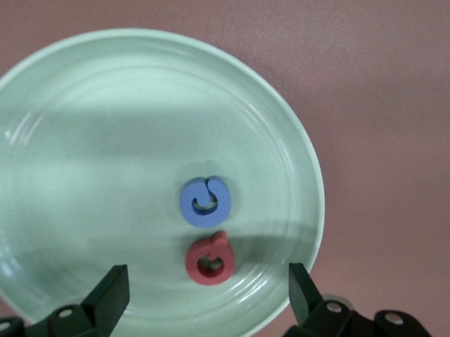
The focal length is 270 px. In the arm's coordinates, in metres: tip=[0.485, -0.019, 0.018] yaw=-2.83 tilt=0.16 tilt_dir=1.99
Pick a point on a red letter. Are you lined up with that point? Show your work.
Red letter: pixel (208, 258)
Spot straight below the gripper: (209, 259)
Error right in the image ~ -0.001 m
Error up in the image ~ -0.003 m
Image right, in the arm's axes = (cos(yaw), sin(yaw)) = (cos(-2.83), sin(-2.83)) = (-0.952, -0.307)
Image up, in the arm's axes = (-sin(yaw), cos(yaw)) = (0.307, -0.952)
Move = error right * image right + error up * image up = -0.001 * (-0.952, -0.307) + (-0.003) * (0.307, -0.952) = (0.000, 0.003) m
New position = tip + move = (0.485, -0.019) + (0.000, 0.003) = (0.485, -0.016) m
Distance to move = sqrt(0.000**2 + 0.003**2) = 0.003 m
Lined up (within 0.02 m)? 0.003 < 0.02, so yes
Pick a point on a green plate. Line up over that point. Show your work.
Green plate: pixel (84, 140)
Spot straight below the gripper: (209, 259)
Error right in the image ~ -0.071 m
Error up in the image ~ 0.076 m
Image right, in the arm's axes = (cos(yaw), sin(yaw)) = (cos(-2.83), sin(-2.83)) = (-0.952, -0.307)
Image up, in the arm's axes = (-sin(yaw), cos(yaw)) = (0.307, -0.952)
Move = error right * image right + error up * image up = -0.071 * (-0.952, -0.307) + 0.076 * (0.307, -0.952) = (0.091, -0.051) m
New position = tip + move = (0.485, -0.019) + (0.091, -0.051) = (0.576, -0.070) m
Distance to move = sqrt(0.091**2 + (-0.051)**2) = 0.104 m
Lined up before the move (within 0.02 m)? 0.104 >= 0.02, so no
